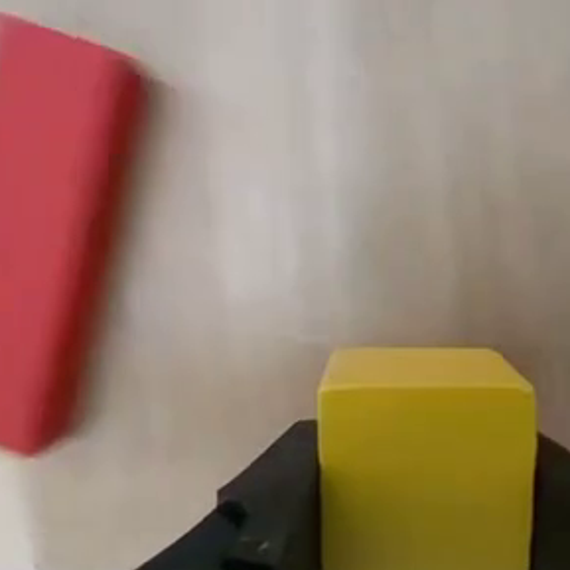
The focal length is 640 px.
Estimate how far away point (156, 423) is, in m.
0.132
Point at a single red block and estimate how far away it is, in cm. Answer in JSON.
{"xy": [28, 233], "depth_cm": 11.2}
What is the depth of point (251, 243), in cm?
12.6
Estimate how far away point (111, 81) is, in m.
0.110
